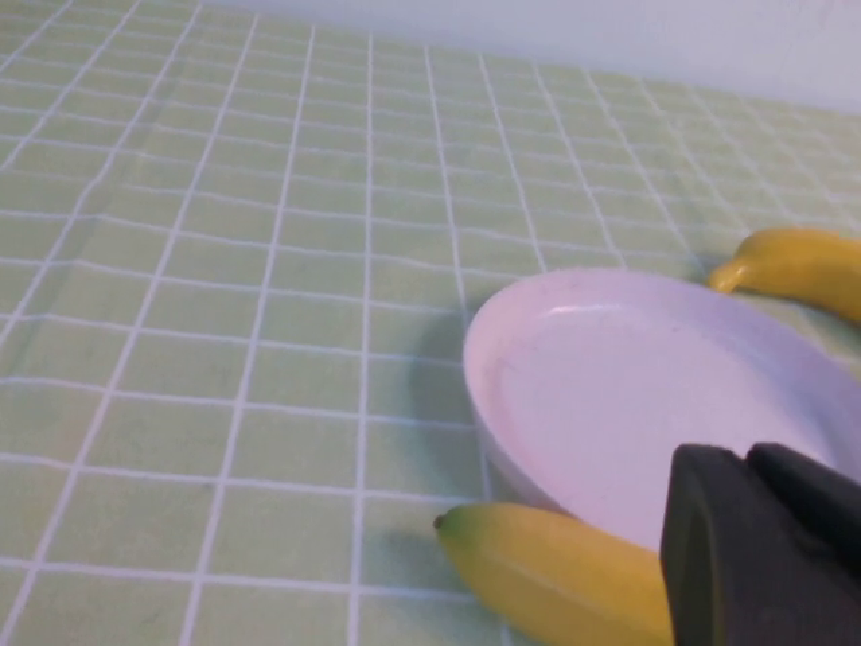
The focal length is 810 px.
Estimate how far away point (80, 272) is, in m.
0.362
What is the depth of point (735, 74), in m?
0.763
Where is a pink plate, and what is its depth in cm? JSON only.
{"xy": [599, 369], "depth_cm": 36.8}
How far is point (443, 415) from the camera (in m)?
0.328
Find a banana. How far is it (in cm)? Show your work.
Position in the image: (805, 265)
Endpoints: (785, 298), (801, 228)
Size in pixels = sqrt((801 - 785)^2 + (298 - 228)^2) = 72 px
Actual size: about 3.8 cm
Depth = focal length * actual size / size in pixels = 810 * 3.8 / 72 = 42.8 cm
